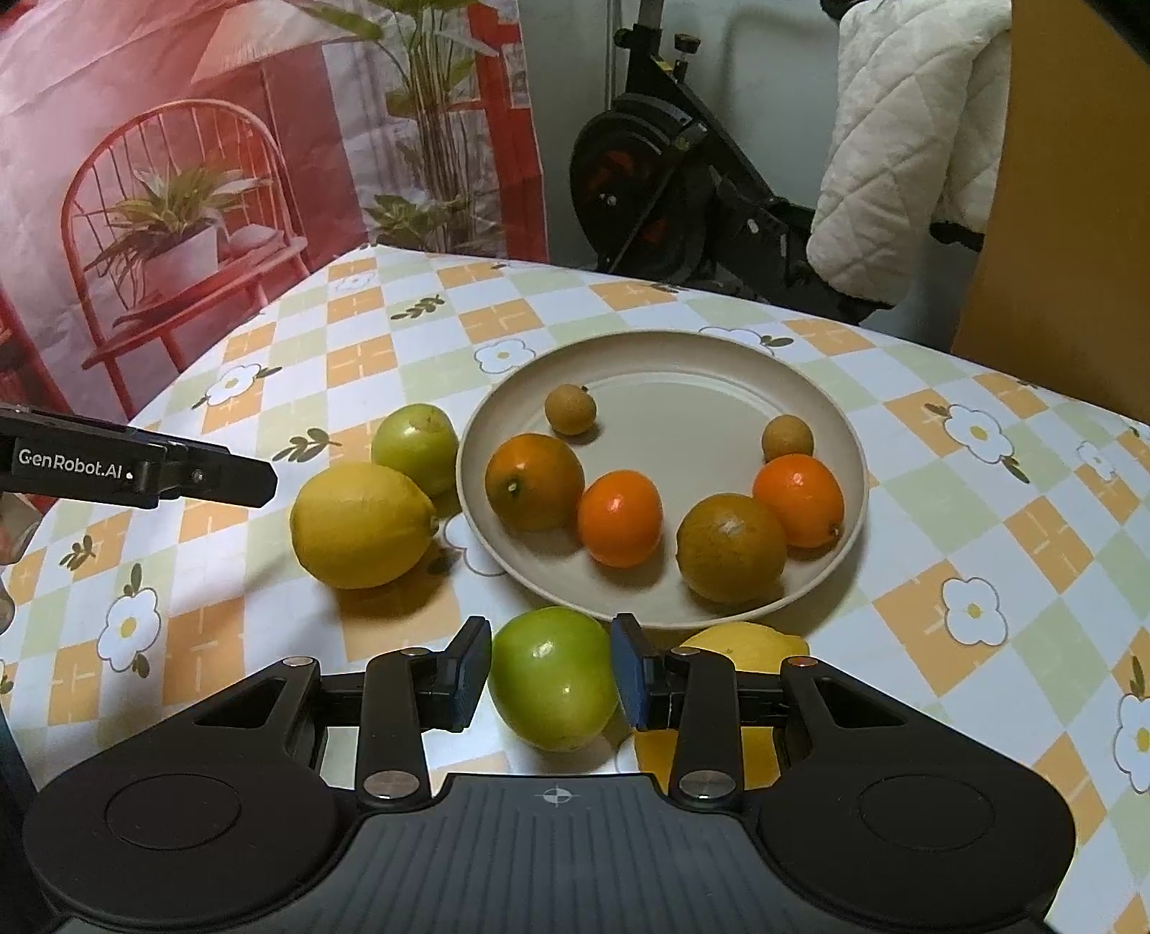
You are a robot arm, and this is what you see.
To avoid crossing, the arm entering from the image's left edge should take which object, the white quilted coat or the orange at pixel (620, 507)?
the orange
If you scatter-plot the objects' pixel coordinates on matplotlib's default y-up axes without inverting them, which of the white quilted coat or the orange at pixel (620, 507) is plotted lower?
the white quilted coat
If you flipped this picture across its horizontal axis, on which side of the white quilted coat would the orange at pixel (620, 507) be: right or left?
left
A shout from the camera bounces off each object. Which of the orange at pixel (620, 507) or the white quilted coat sends its echo back slower?
the white quilted coat
